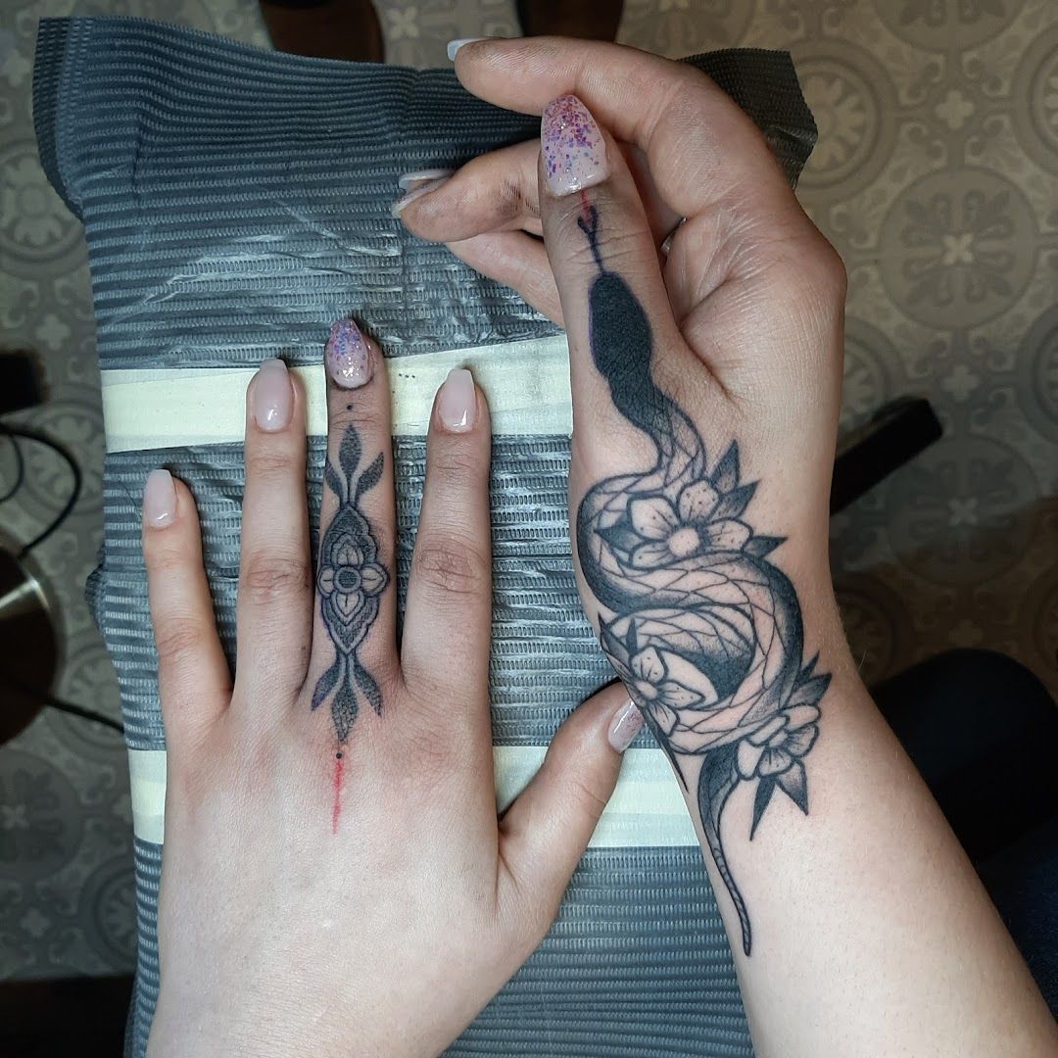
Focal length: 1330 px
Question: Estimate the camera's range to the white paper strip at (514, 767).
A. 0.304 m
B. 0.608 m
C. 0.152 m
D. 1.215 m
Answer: A. 0.304 m

